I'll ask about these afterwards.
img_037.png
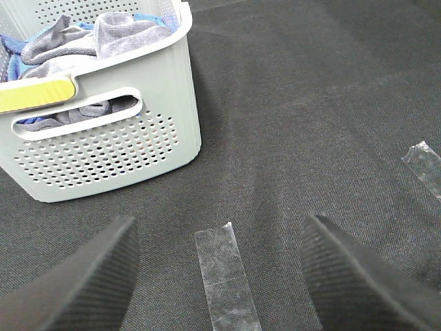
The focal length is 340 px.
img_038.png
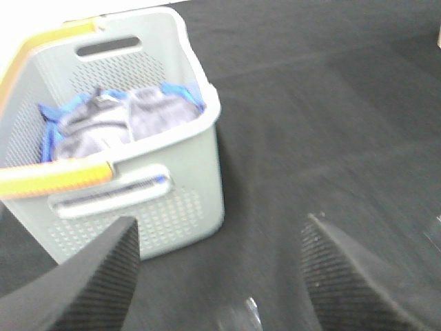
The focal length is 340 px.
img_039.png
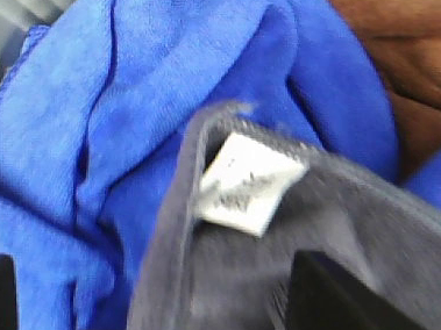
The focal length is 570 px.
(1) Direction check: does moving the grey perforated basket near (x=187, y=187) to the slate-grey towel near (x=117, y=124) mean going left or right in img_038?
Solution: left
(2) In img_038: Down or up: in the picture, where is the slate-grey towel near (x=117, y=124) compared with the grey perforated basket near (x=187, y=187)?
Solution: up
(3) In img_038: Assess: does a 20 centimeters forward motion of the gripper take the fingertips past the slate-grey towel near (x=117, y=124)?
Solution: No
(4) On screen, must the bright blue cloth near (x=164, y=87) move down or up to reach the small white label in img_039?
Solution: down
